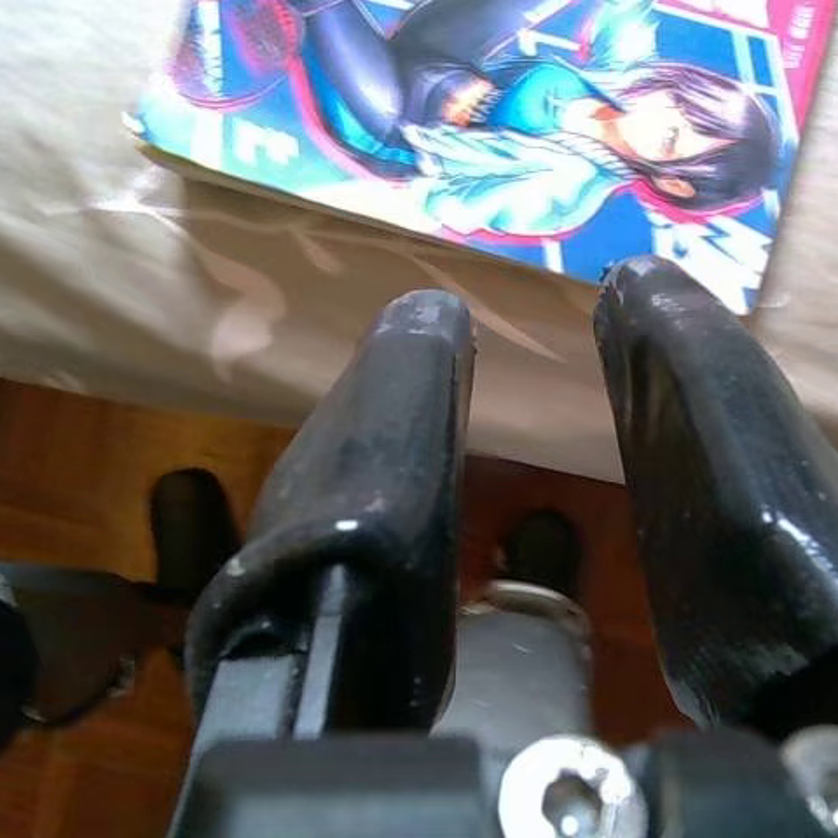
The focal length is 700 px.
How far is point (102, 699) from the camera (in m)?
0.47
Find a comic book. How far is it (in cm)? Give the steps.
Position in the image: (566, 138)
Edge pixels: (183, 36), (794, 157)
Apparent size = sqrt((794 - 183)**2 + (157 - 36)**2) = 623 px
Physical size ~ 21.8 cm
Depth = focal length * physical size / apparent size = 700 * 21.8 / 623 = 24.5 cm
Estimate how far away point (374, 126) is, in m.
0.24
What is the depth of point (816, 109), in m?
0.24
